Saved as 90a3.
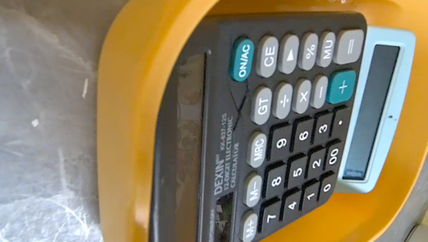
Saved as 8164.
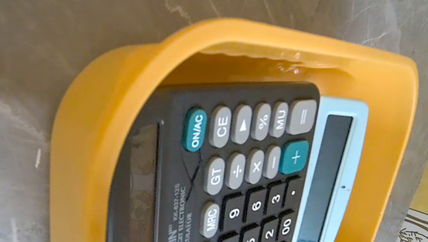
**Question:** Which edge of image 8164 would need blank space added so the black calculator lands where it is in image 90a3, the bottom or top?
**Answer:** bottom

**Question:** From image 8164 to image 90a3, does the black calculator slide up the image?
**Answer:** yes

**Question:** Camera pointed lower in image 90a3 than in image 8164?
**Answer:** yes

